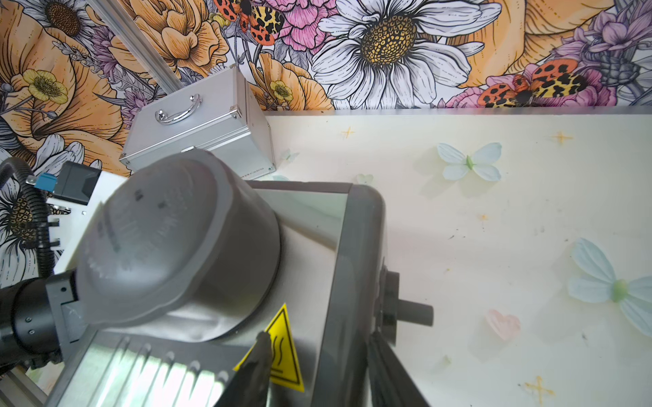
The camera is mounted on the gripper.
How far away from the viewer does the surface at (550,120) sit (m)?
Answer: 0.419 metres
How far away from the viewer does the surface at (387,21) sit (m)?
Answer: 0.413 metres
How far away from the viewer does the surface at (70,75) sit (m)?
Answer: 0.493 metres
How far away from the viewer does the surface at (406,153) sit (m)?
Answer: 0.469 metres
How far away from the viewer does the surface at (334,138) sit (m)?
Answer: 0.540 metres
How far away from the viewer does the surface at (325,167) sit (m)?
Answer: 0.505 metres
